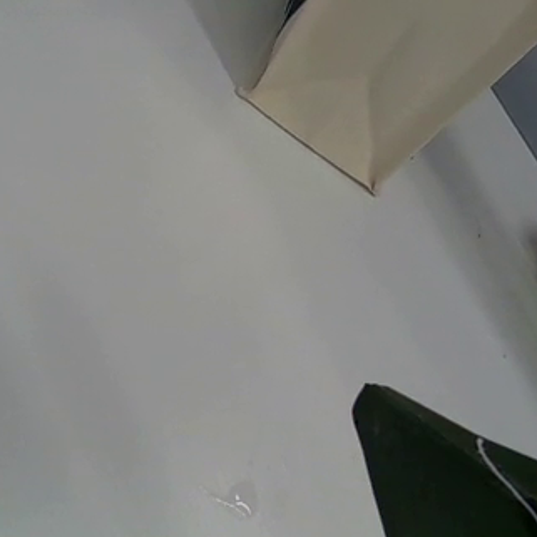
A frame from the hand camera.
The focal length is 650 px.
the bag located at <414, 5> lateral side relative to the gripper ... Right
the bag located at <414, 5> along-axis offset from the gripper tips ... 38.3 cm
